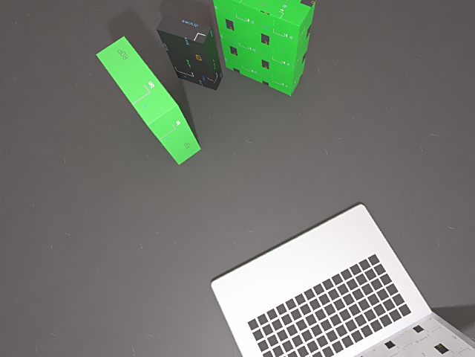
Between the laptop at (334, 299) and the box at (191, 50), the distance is 52.7 cm.
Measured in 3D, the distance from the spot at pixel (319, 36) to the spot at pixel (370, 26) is 11.8 cm.
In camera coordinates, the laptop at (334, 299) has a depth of 58.3 cm.
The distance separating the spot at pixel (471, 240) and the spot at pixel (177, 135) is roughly 57.2 cm.
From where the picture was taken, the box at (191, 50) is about 62.4 cm away.
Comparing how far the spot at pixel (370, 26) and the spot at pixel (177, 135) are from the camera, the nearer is the spot at pixel (177, 135).
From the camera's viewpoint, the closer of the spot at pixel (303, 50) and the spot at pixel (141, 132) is the spot at pixel (303, 50).
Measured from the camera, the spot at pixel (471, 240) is 60.3 cm away.
